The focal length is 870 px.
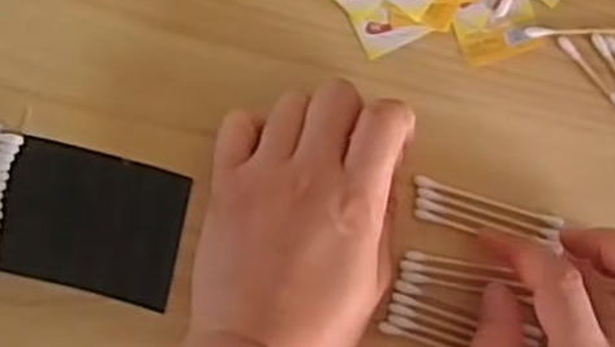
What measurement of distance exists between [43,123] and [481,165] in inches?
8.14

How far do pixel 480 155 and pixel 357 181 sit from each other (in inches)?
3.08

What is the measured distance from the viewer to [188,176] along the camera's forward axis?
408 mm

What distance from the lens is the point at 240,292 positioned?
37.5 centimetres

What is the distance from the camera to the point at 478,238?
0.400m

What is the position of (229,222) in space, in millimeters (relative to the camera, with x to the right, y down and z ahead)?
(-34, 21, 380)

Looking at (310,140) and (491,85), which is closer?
(310,140)

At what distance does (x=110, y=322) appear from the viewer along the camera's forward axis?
0.407 metres

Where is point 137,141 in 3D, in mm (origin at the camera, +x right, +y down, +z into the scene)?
(-80, -15, 410)

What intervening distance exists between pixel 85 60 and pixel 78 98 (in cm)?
1.8

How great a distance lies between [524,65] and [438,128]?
51 millimetres

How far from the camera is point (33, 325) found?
1.333 feet

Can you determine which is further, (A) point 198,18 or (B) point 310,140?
(A) point 198,18

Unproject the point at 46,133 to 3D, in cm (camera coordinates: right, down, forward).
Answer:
(-12.2, -1.9, 40.8)

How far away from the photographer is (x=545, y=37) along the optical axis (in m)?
0.409

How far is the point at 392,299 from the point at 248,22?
14.7 centimetres

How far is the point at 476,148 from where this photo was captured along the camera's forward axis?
1.343 ft

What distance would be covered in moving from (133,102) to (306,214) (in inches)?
4.19

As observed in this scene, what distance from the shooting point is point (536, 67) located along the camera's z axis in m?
0.409

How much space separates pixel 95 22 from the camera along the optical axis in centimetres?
40.5
